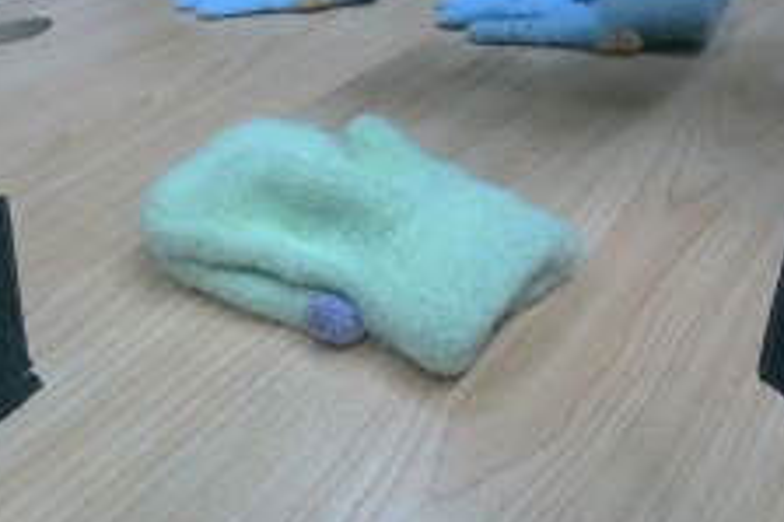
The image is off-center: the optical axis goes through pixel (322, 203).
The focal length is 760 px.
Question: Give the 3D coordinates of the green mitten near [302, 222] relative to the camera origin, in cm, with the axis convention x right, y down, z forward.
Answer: [-0.5, 0.5, 20.9]

